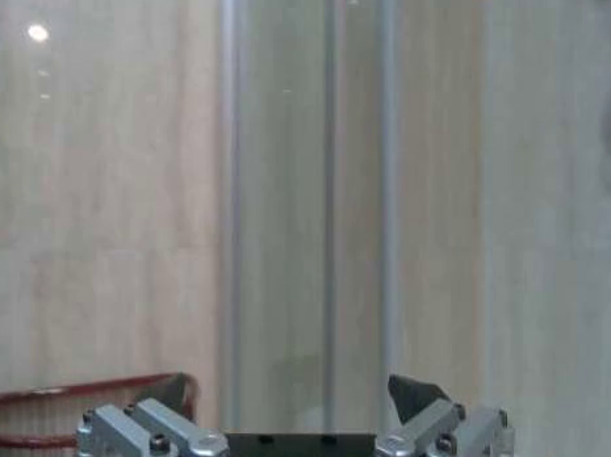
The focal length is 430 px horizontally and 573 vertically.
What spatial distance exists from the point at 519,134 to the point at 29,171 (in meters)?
1.164

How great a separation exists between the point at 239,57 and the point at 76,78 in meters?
0.326

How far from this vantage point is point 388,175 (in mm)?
1068

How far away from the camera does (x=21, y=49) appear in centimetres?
73.1

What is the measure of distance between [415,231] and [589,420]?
19.97 inches

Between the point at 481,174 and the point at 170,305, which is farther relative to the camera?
the point at 481,174

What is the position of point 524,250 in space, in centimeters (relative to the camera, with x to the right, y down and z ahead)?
(57.1, 4.4, 116.2)

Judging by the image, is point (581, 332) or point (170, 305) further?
point (581, 332)

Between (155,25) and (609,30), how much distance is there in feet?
3.279

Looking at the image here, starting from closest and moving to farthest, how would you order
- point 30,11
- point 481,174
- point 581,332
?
1. point 30,11
2. point 581,332
3. point 481,174

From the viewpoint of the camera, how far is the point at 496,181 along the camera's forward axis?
1232 millimetres

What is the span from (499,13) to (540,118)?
261mm

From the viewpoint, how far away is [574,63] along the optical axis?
1077 mm

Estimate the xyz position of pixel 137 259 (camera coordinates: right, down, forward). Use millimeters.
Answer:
(-335, 46, 817)

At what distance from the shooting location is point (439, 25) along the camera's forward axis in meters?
1.177

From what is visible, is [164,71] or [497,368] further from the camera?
[497,368]

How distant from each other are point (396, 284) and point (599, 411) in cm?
49.5

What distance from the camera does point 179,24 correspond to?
2.850 feet

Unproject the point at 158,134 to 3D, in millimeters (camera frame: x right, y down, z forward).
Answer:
(-299, -143, 843)

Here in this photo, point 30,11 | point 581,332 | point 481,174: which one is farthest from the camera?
point 481,174

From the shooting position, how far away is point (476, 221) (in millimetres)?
1223

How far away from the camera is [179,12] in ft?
2.851

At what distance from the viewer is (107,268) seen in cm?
79.0
